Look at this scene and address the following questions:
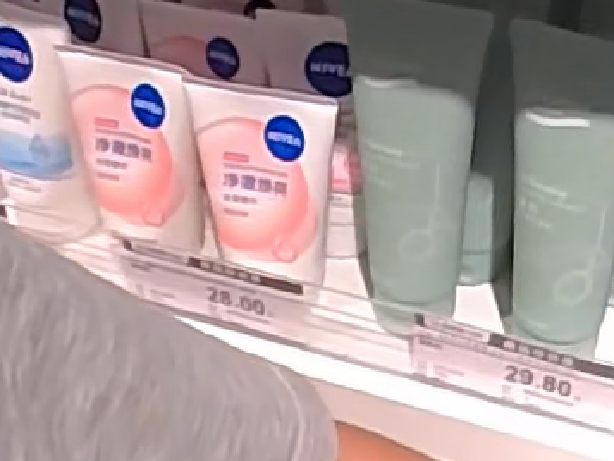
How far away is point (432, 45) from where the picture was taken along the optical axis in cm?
44.2

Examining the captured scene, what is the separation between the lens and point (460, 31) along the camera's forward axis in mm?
428

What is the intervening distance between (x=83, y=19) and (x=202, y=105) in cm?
11.6

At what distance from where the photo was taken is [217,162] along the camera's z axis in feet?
1.68

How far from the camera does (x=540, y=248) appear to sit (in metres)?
0.46

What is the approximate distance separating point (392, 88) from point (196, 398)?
192mm

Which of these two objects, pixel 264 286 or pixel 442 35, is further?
pixel 264 286

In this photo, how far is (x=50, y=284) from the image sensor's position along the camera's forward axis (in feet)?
0.90

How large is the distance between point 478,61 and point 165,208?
0.18 metres

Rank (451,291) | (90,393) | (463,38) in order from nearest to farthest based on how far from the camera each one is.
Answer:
(90,393) → (463,38) → (451,291)

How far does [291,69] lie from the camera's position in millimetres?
532

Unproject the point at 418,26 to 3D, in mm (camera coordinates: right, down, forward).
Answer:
(47, -85, 442)

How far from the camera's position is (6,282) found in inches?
10.38

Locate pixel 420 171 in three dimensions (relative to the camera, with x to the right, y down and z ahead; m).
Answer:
(0.050, -0.026, 0.457)

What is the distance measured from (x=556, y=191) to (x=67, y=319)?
0.769 feet

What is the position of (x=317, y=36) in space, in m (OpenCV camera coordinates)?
(0.006, -0.093, 0.512)

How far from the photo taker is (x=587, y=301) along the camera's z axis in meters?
0.47

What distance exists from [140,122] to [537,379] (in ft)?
0.75

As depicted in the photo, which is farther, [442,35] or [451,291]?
[451,291]

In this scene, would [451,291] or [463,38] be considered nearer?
[463,38]

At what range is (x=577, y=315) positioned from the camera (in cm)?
47.5

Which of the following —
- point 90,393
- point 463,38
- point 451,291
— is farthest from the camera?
point 451,291

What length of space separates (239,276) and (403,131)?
11.6 cm
